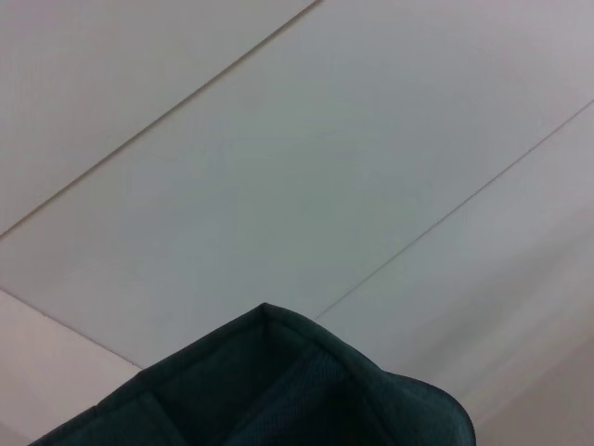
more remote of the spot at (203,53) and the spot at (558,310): the spot at (558,310)
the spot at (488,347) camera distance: 115.5 cm
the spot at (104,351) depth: 52.3 cm
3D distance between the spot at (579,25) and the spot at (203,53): 42.9 cm
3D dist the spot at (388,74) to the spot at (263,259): 21.5 cm
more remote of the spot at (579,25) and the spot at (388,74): the spot at (579,25)
